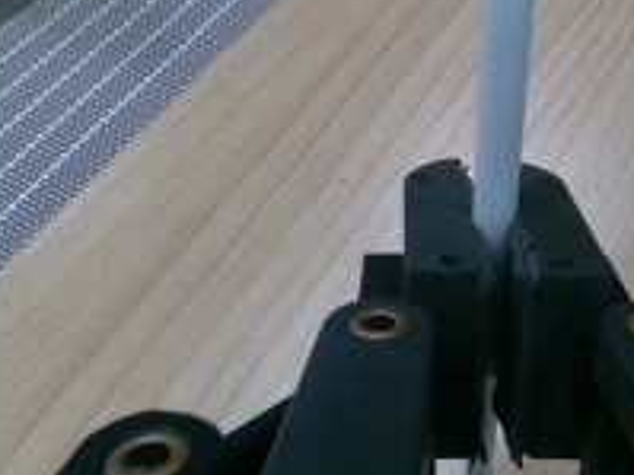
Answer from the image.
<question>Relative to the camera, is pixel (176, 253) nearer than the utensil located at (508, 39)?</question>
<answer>no</answer>
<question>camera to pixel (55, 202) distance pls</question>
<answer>It's 20.7 cm away.</answer>
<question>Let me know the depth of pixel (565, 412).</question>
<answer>It's 8.1 cm away.</answer>
